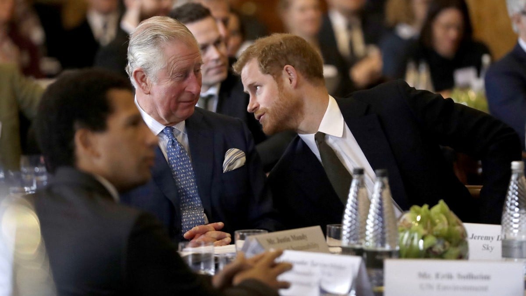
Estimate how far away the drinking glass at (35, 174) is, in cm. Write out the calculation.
Opposite edges: (33, 155), (33, 192)
Actual size: about 10.6 cm
Size in pixels = 192 - 155 = 37 px
Focal length: about 4620 px
Depth = focal length * actual size / size in pixels = 4620 * 10.6 / 37 = 1323.6 cm
